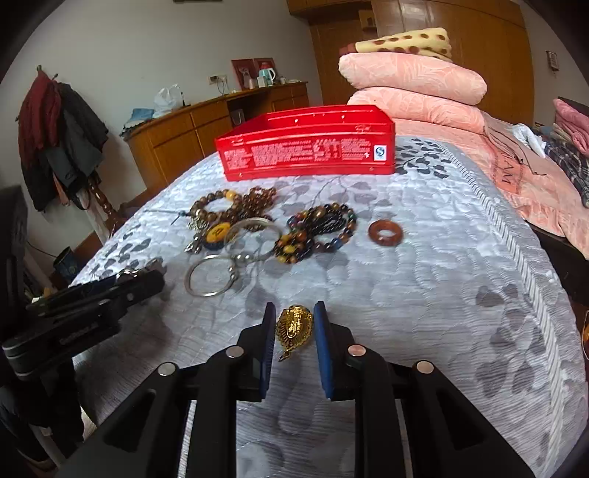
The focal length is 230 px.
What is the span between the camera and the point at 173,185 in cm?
37.5

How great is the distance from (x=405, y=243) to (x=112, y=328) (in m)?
0.21

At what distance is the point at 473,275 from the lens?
0.13 m

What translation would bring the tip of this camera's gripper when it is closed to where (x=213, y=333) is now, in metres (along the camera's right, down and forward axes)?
(-0.054, 0.017, 0.004)

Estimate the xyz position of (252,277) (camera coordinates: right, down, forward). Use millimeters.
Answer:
(-31, 20, 168)

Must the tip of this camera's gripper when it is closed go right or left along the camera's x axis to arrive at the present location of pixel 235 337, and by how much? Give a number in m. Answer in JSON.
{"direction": "left", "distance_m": 0.038}

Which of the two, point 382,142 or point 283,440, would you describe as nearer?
point 283,440

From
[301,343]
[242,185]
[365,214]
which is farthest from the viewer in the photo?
[242,185]

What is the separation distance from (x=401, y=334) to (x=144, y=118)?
1.94 m

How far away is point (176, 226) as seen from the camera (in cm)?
25.0

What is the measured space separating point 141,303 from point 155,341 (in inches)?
1.92

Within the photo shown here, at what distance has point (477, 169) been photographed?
0.836 ft

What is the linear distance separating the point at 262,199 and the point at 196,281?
0.11 metres

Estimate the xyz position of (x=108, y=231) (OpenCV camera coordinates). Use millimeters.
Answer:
(-1372, -141, 1244)

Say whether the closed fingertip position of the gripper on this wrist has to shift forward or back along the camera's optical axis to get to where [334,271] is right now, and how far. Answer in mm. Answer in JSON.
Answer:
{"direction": "forward", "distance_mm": 30}

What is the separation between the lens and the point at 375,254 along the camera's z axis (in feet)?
0.54

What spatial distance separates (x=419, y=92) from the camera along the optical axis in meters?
0.65

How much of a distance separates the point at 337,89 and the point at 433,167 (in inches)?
160.84

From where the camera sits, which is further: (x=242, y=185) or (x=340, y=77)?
(x=340, y=77)

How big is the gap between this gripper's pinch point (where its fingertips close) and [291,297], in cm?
2.0

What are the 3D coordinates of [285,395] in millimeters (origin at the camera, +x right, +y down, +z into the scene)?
(-4, 74, 98)

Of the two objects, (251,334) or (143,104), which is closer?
(251,334)

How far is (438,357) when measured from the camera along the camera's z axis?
0.10 meters

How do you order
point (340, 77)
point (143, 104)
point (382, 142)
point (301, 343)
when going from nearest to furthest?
point (301, 343), point (382, 142), point (143, 104), point (340, 77)

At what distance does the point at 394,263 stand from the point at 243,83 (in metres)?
2.87

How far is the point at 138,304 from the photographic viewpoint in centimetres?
16.1

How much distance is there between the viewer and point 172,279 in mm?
179
